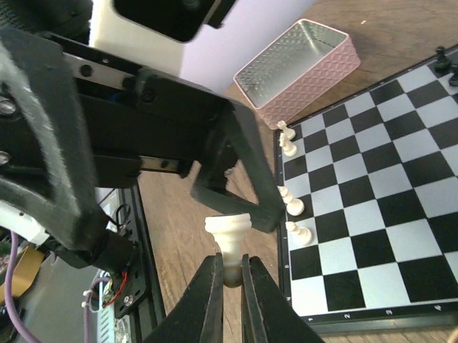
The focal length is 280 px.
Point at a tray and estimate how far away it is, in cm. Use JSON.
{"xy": [313, 55], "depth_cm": 51.6}
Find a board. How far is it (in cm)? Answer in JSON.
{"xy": [373, 169], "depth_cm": 28.7}
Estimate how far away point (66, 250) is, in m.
0.400
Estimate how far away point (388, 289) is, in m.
0.218
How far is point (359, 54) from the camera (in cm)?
43.8
